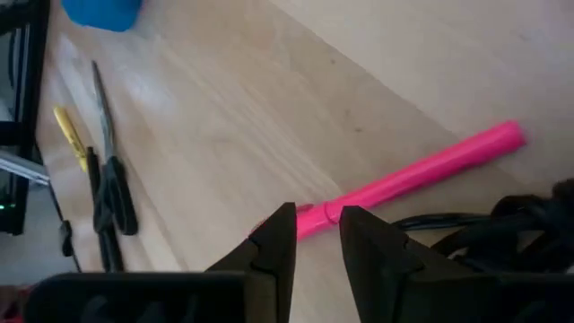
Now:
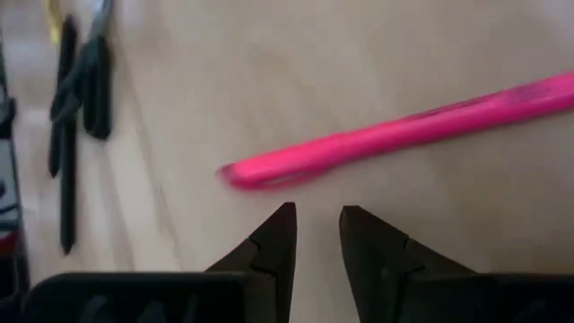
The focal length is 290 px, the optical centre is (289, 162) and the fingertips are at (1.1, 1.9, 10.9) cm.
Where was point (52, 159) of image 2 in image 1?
[104, 258]
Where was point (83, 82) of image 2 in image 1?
[110, 194]
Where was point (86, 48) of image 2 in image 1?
[105, 167]
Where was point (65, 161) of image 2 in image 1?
[113, 258]
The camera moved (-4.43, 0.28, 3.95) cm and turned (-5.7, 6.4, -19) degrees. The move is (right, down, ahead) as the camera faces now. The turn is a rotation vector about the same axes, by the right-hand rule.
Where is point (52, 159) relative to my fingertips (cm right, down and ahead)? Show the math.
In image 1: (104, 258)
Lens distortion: small
Corrected for the turn = (104, 258) rotated by (5.7, -6.4, 19) degrees = (40, 160)
Disparity in x = 40 - 52 = -12 px
Pixels from centre = 40 - 289 = -249 px
Depth = (focal length × move right - pixels from centre × move ahead) / disparity = (290 × (-4.43) - (-249) × 3.95) / (-12) = (-1284.7 - (-983.55)) / (-12) = -301.15 / (-12) = 25.1 cm
Right of the camera ≈ -20.8 cm
Down from the camera ≈ -0.3 cm
Offset = (right, down, depth) - fingertips = (-20.8, -0.3, 25.1) - (1.1, 1.9, 10.9) = (-21.9, -2.2, 14.2) cm
Would the fingertips close on that exact spot? no
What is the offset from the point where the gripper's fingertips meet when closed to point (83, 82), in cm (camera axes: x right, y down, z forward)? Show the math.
In image 1: (110, 194)
Lens distortion: small
Corrected for the turn = (110, 194) rotated by (5.7, -6.4, 19) degrees = (65, 96)
Disparity in x = 65 - 83 = -18 px
Pixels from centre = 65 - 289 = -224 px
Depth = (focal length × move right - pixels from centre × move ahead) / disparity = (290 × (-4.43) - (-224) × 3.95) / (-18) = (-1284.7 - (-884.8)) / (-18) = -399.9 / (-18) = 22.2 cm
Right of the camera ≈ -16.0 cm
Down from the camera ≈ -6.2 cm
Offset = (right, down, depth) - fingertips = (-16.0, -6.2, 22.2) - (1.1, 1.9, 10.9) = (-17.1, -8.1, 11.3) cm
Would the fingertips close on that exact spot? no
